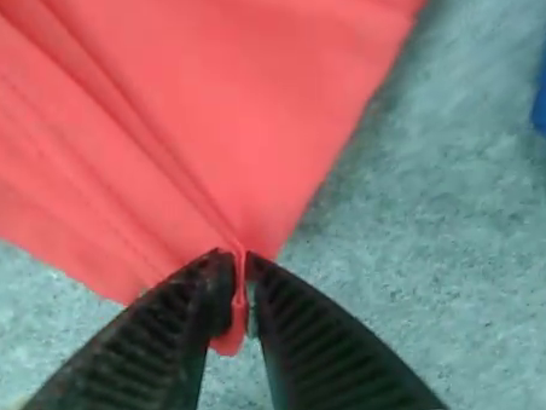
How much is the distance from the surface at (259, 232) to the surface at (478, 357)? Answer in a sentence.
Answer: My estimate is 81 mm.
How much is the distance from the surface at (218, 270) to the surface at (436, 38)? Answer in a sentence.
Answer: My estimate is 76 mm.
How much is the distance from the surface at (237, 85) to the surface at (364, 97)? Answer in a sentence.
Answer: My estimate is 31 mm.
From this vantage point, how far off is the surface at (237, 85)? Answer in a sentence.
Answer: I'd estimate 131 mm.
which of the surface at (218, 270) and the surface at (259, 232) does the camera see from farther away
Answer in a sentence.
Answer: The farther one is the surface at (259, 232).
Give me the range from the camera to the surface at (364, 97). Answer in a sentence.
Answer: The depth is 133 mm.
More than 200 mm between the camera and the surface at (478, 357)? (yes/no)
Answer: No.
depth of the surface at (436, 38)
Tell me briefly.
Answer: 132 mm or so.
